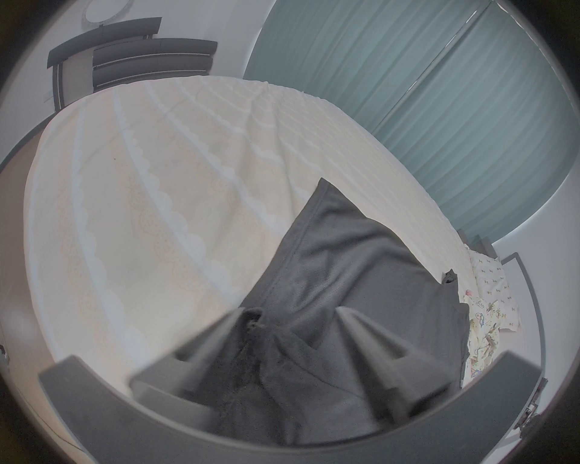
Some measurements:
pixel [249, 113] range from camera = 27.5 centimeters
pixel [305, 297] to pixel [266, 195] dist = 11.5 centimeters
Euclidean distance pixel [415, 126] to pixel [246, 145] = 149.2 centimeters
